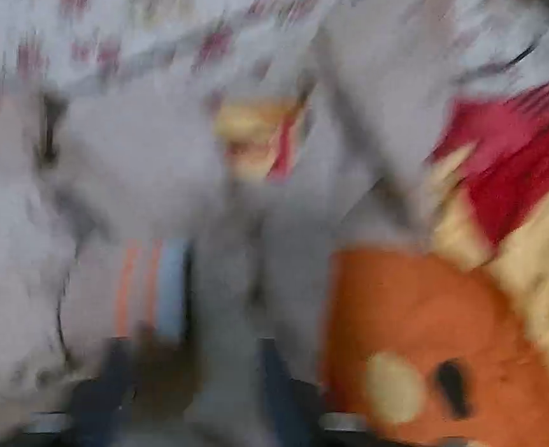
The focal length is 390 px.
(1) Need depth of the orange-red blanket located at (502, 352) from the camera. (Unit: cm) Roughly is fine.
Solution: The depth is 20cm.
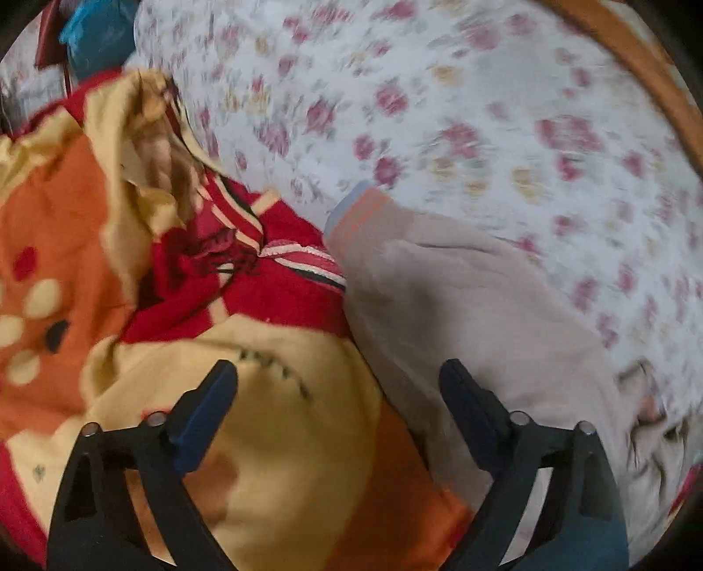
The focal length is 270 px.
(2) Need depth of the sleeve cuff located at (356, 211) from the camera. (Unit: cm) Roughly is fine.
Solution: The depth is 18cm.
